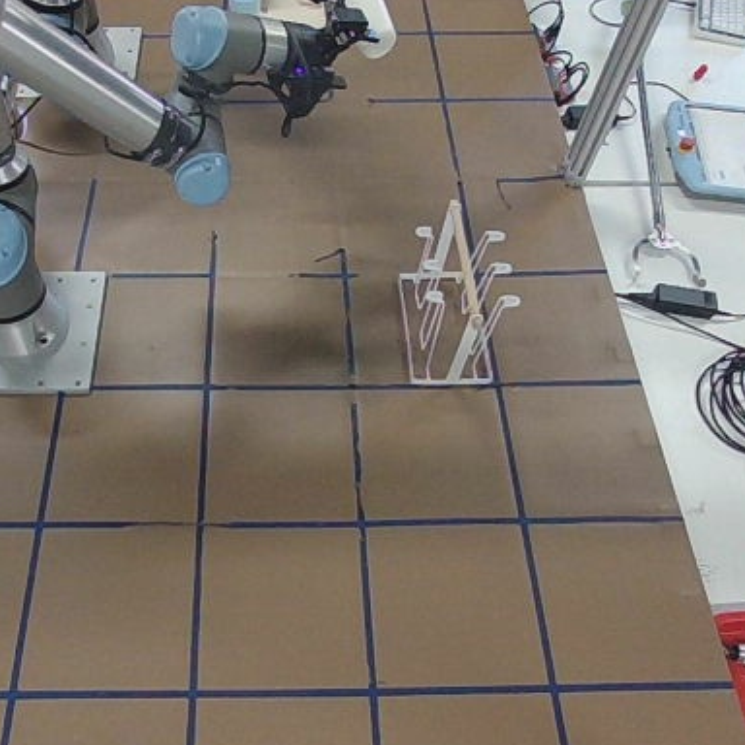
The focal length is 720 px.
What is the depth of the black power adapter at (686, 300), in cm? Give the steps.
Opposite edges: (655, 295), (716, 305)
Actual size: about 11.4 cm
Size in pixels = sqrt((716 - 655)^2 + (305 - 295)^2) = 62 px
Distance = focal length * actual size / size in pixels = 720 * 11.4 / 62 = 132.4 cm
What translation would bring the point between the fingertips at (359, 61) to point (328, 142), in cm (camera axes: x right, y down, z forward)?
-2.3, -0.6, 34.5
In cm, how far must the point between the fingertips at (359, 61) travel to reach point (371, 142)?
34.9
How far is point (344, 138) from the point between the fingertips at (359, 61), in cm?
35.4
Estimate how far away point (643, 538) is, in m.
1.04
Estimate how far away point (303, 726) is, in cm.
92.6
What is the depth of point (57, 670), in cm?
96.2
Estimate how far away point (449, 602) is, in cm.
100.2
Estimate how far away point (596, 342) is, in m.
1.22
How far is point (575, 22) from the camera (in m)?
1.79
